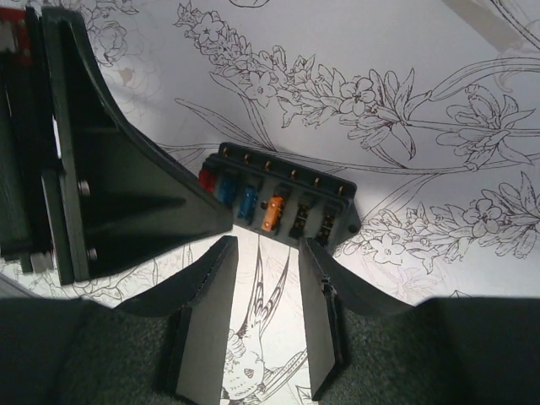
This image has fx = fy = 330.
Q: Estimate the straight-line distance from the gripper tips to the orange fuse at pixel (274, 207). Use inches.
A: 1.9 inches
